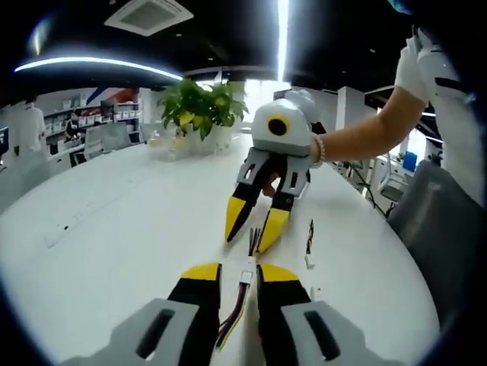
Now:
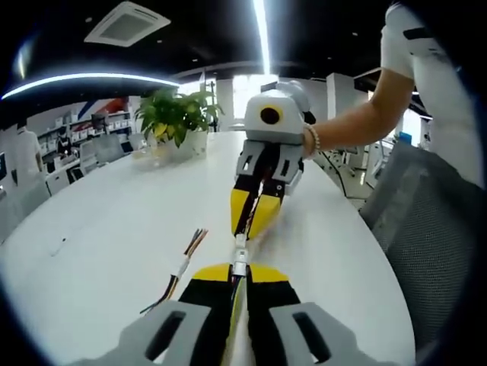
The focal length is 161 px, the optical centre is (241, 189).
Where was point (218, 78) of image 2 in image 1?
[231, 80]
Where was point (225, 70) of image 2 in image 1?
[239, 72]
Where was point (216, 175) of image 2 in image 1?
hidden
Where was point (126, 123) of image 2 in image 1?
[134, 115]
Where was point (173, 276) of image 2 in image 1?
[237, 285]
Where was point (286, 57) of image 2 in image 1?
[301, 66]
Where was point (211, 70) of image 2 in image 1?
[226, 71]
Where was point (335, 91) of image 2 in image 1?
[346, 105]
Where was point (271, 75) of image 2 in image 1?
[284, 82]
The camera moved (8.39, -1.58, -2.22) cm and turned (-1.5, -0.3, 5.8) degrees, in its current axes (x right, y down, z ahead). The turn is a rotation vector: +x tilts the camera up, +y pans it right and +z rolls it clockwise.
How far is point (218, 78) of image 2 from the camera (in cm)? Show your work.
Same point in image 1: (231, 80)
Lens distortion: too large to triangulate
Depth ≈ 468.6 cm
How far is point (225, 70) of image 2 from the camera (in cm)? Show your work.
Same point in image 1: (239, 72)
Lens distortion: too large to triangulate
Depth ≈ 427.0 cm
